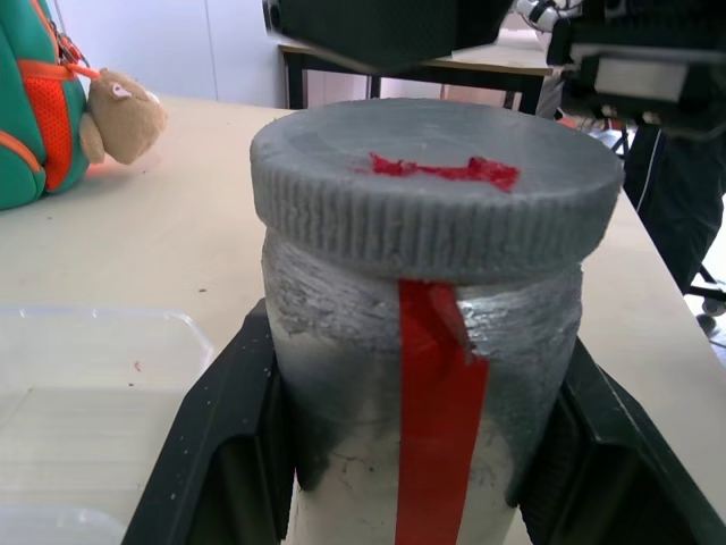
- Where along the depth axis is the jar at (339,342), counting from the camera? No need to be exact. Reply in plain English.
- Judging by eye, the jar at (339,342) is 6 centimetres from the camera.
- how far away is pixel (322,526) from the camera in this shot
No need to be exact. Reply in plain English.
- From where the picture was taken, pixel (322,526) is about 7 centimetres away.
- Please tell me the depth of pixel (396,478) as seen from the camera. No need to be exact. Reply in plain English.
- Seen from the camera, pixel (396,478) lies at a depth of 6 centimetres.
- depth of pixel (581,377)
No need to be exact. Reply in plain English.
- Pixel (581,377) sits 7 centimetres from the camera.
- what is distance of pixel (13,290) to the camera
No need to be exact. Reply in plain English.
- In this image, the depth of pixel (13,290) is roughly 30 centimetres.
